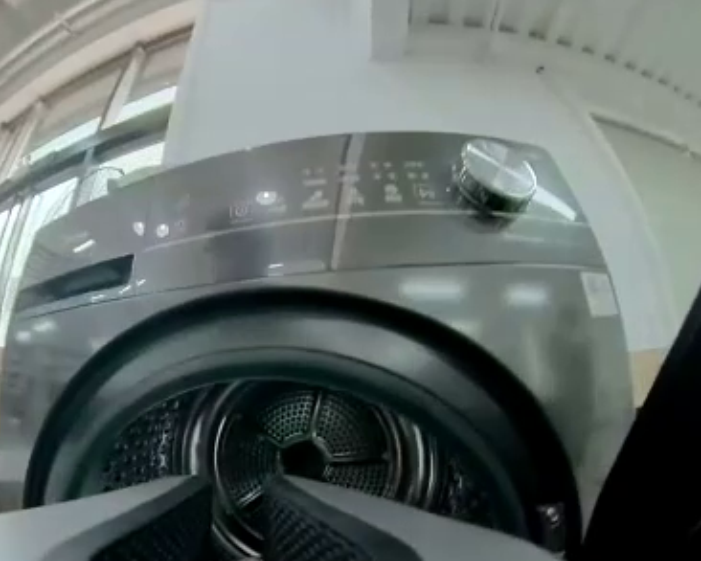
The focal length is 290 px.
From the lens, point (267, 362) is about 17.9 cm away.
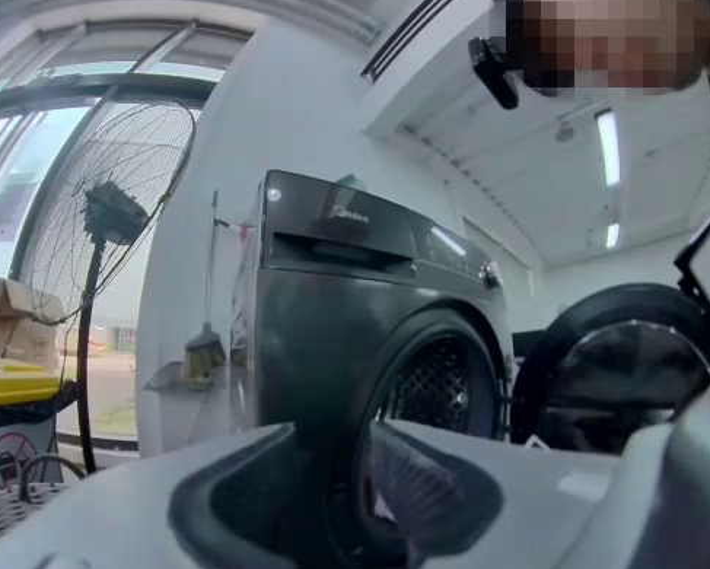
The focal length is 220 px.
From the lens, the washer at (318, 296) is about 20.9 cm away.
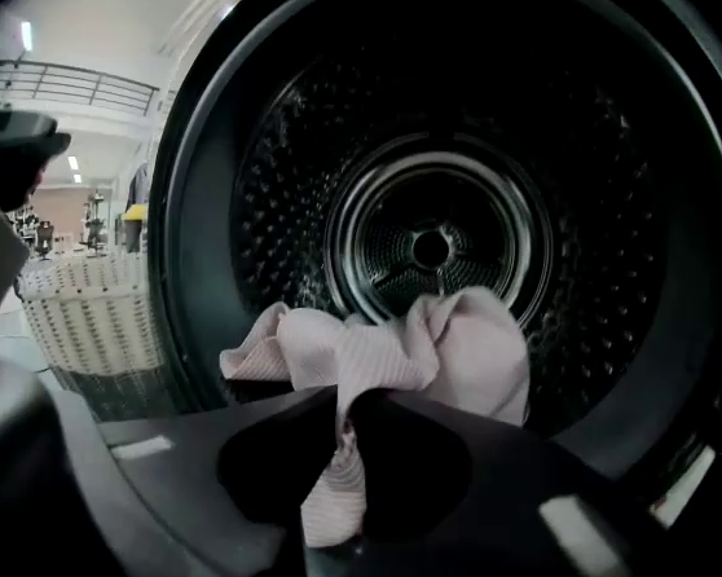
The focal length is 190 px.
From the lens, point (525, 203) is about 36.7 cm away.
